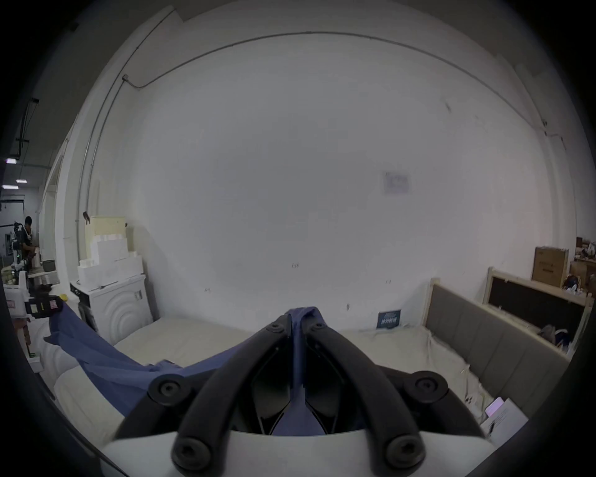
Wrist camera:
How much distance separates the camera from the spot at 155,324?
0.93 m
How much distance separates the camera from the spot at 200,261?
1.13 m
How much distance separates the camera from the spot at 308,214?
1.07 m
